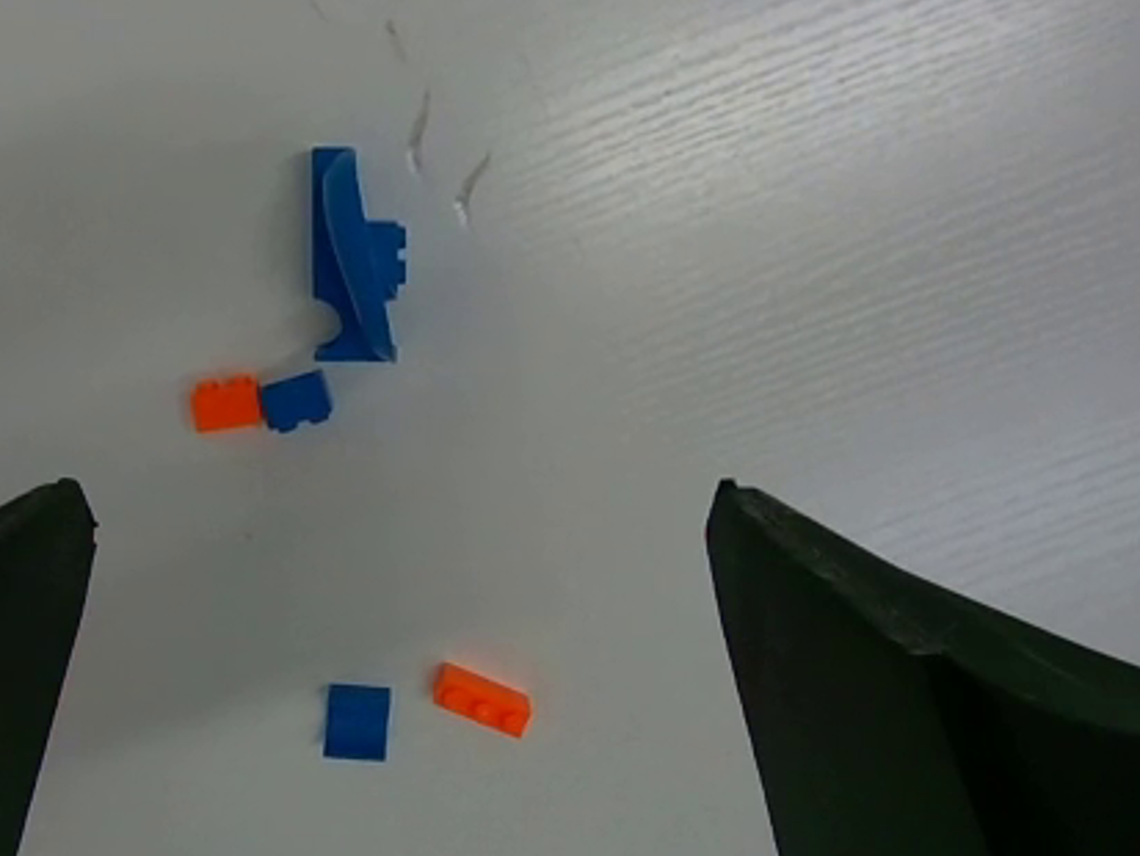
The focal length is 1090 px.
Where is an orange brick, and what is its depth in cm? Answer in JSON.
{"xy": [473, 697], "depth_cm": 27.1}
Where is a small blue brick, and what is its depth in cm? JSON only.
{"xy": [357, 724], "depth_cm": 27.2}
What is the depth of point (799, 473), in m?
0.27
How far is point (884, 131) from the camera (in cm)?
25.4
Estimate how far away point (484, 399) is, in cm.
26.3
